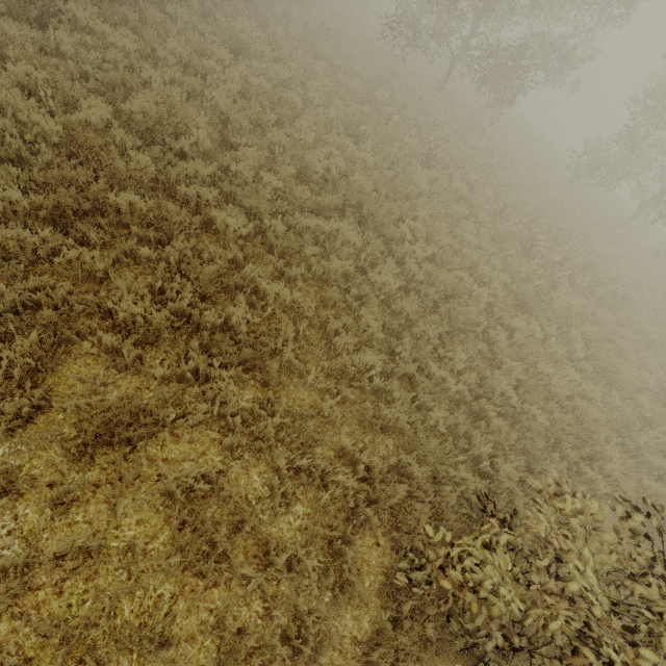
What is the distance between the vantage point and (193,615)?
305cm

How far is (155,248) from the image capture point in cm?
516

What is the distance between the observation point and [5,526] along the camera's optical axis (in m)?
2.87

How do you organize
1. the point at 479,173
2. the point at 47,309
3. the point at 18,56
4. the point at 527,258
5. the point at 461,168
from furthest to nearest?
the point at 479,173
the point at 461,168
the point at 527,258
the point at 18,56
the point at 47,309

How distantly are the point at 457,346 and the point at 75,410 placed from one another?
5.81m

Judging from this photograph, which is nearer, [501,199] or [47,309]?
[47,309]

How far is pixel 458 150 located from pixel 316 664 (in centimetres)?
1723

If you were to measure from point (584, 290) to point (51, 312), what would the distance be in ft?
47.1

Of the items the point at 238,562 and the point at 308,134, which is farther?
the point at 308,134

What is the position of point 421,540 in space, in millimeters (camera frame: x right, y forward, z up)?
(1024, 3834, -2390)

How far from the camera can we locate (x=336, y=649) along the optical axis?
335cm

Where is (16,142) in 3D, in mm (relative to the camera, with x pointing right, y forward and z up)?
(-4594, 4828, 2769)

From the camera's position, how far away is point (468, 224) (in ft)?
34.7

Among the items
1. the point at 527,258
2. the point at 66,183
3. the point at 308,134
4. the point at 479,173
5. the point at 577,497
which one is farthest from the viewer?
the point at 479,173

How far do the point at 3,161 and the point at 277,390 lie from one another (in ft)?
17.1

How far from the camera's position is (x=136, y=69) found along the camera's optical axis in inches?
299

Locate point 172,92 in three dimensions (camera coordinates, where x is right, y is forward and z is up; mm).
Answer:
(-3529, 7309, 5287)

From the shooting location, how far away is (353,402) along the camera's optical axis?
516 centimetres

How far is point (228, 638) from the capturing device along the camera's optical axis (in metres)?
2.82

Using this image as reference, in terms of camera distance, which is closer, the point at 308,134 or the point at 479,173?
the point at 308,134

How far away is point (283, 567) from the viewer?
3260mm

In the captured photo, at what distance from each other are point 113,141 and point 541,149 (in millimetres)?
32301

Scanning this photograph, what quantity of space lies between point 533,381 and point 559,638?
16.4 feet
